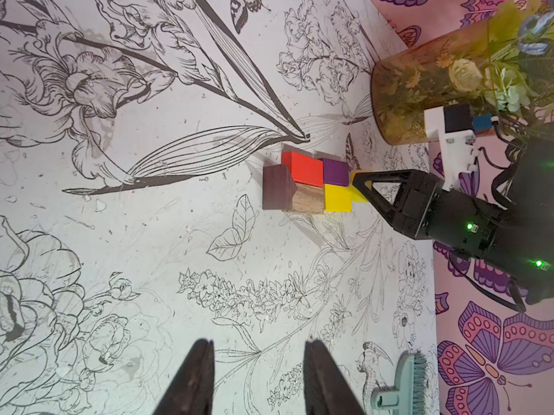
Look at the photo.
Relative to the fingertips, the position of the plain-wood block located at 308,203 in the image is higher.
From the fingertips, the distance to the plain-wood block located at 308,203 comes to 27.5 cm.
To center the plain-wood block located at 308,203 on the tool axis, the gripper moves 5.1 cm to the right and 10.5 cm down.
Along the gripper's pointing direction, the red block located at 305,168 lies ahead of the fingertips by 26.6 cm.
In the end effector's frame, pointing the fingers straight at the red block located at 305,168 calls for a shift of 4.8 cm to the right and 7.3 cm down.
